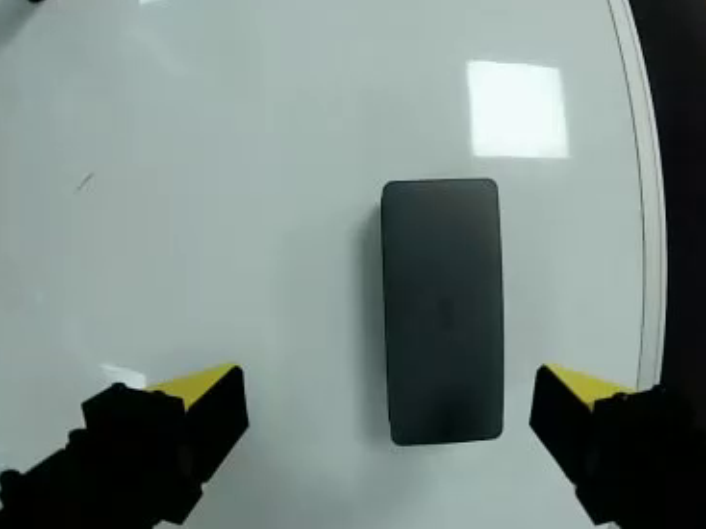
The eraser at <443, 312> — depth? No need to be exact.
15 centimetres

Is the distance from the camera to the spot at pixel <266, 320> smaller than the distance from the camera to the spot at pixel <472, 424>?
no

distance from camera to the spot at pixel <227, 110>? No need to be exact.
20 centimetres

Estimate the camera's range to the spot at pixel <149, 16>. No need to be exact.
21 centimetres

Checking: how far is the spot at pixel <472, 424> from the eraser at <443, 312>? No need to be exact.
5 centimetres

